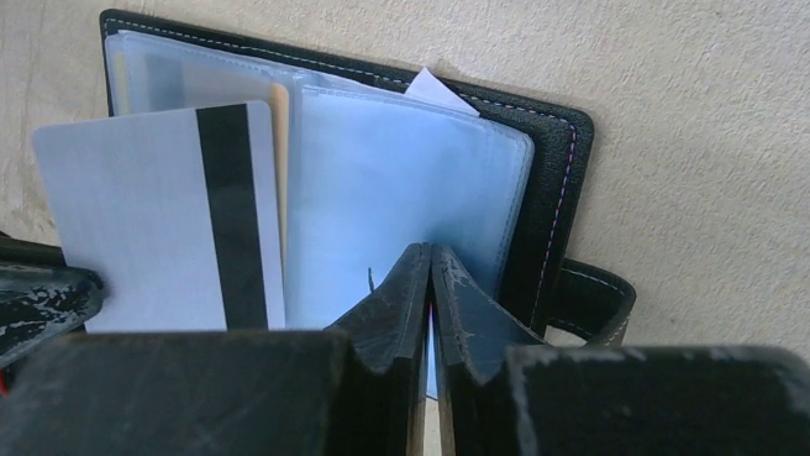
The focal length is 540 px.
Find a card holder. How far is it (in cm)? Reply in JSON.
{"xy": [557, 292], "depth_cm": 13.9}
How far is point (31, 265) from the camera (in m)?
0.128
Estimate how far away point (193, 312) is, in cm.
15.8
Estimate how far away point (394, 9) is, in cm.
13.6
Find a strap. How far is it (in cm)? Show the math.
Position in the image: (593, 295)
Edges: (553, 293), (627, 316)
Apparent span = √((627 - 553)² + (316 - 293)²) = 77 px
Physical span ≈ 1.9 cm
Distance from the camera = focal length × physical span / apparent span = 540 × 1.9 / 77 = 13.3 cm
